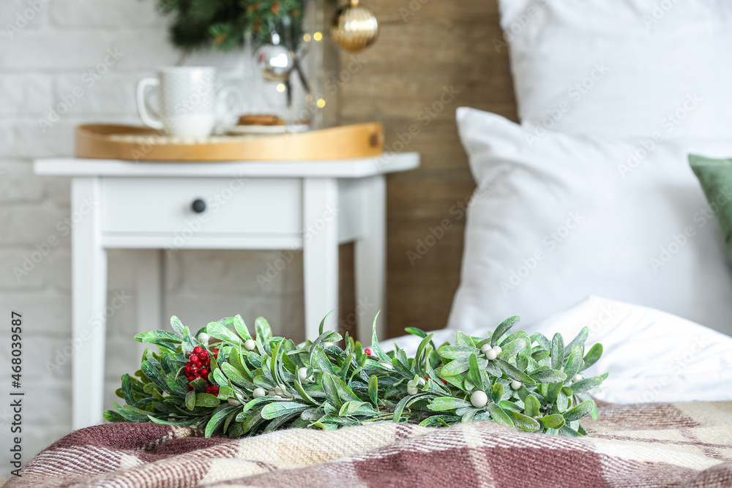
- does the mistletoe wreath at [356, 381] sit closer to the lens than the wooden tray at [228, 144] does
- Yep.
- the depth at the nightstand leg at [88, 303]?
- 1.27 m.
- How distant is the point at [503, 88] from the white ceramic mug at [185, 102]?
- 0.47 m.
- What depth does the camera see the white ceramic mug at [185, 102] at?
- 1.27 m.
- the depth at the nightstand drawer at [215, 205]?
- 1.24 m.
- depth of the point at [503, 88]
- 1.47 m.
